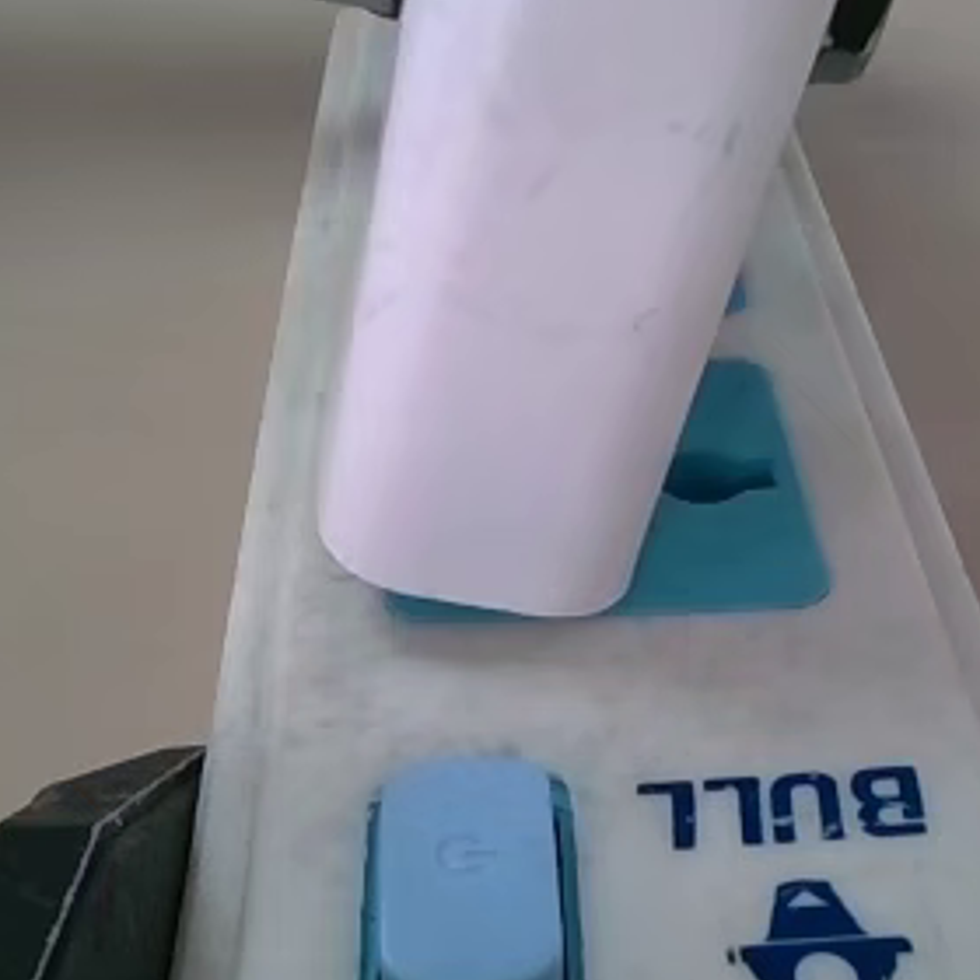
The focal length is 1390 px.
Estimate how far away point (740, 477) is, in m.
0.110
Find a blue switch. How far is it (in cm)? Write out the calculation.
Pixel: (467, 883)
Opposite edges: (365, 901), (572, 901)
Apparent size = 572 - 365 = 207 px
Real size ~ 1.2 cm
Distance = focal length * real size / apparent size = 1390 * 1.2 / 207 = 8.1 cm
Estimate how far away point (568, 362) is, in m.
0.084
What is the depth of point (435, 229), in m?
0.080
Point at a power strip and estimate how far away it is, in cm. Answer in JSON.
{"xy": [610, 778], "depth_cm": 8.8}
